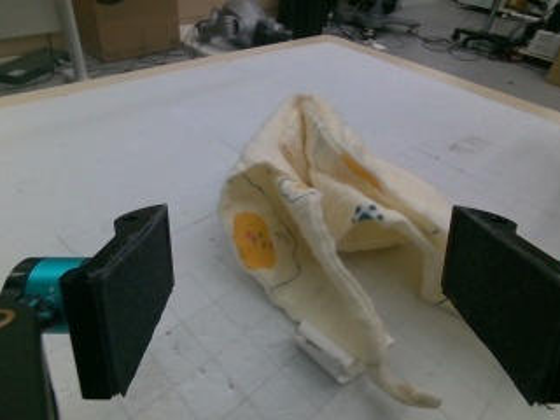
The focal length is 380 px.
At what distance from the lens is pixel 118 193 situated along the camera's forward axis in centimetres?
25.3

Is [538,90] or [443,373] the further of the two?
[538,90]

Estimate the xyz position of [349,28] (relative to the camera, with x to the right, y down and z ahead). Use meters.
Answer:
(0.590, -1.554, 3.260)

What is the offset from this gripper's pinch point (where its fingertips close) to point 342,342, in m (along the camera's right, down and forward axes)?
(0.022, 0.054, 0.063)

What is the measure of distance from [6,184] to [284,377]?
8.78 inches

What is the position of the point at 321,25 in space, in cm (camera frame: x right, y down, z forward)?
(14.9, -67.3, 138.4)

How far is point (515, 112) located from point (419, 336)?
14.09 inches

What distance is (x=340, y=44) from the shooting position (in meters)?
0.59

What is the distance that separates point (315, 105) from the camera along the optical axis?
247 millimetres

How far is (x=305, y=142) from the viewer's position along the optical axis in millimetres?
230

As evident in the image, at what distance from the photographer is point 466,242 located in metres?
0.09

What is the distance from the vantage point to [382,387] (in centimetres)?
15.9

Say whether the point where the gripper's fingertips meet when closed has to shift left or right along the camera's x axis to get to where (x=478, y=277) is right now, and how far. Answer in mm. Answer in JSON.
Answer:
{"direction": "right", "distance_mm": 38}

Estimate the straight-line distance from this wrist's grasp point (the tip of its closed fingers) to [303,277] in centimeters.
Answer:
10.0

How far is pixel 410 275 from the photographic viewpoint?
22.2cm

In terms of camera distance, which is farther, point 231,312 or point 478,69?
point 478,69

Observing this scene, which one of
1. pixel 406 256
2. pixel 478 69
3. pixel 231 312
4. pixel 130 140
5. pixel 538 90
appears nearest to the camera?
pixel 231 312

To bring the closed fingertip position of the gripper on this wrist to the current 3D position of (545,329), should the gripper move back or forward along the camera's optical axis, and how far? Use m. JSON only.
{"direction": "back", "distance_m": 0.046}

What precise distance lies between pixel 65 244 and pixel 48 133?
0.452 feet

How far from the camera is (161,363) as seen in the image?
0.17 m

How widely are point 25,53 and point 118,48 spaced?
0.48 m

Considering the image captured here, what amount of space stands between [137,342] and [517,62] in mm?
3615

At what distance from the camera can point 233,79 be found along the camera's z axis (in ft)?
1.41

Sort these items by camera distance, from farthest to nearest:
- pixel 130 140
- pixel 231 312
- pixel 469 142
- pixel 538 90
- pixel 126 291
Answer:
pixel 538 90, pixel 469 142, pixel 130 140, pixel 231 312, pixel 126 291

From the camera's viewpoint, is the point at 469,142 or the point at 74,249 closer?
the point at 74,249

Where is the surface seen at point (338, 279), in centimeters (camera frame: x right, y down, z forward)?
(2.5, 3.0, 16.7)

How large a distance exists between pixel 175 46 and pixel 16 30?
1022mm
